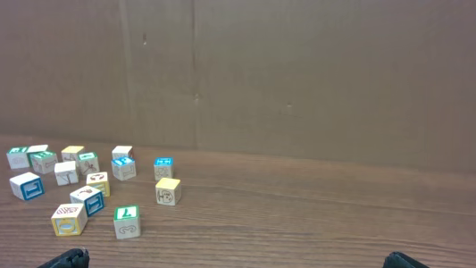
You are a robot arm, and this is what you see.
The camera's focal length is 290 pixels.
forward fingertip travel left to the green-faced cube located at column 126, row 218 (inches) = 9.0
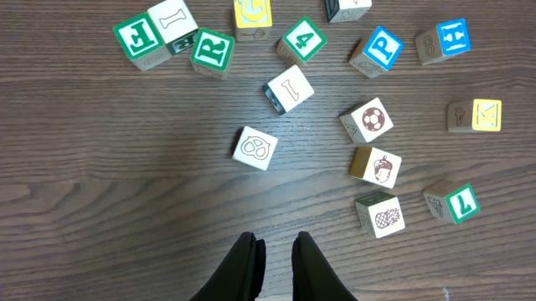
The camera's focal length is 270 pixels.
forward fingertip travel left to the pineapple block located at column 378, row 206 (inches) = 4.9
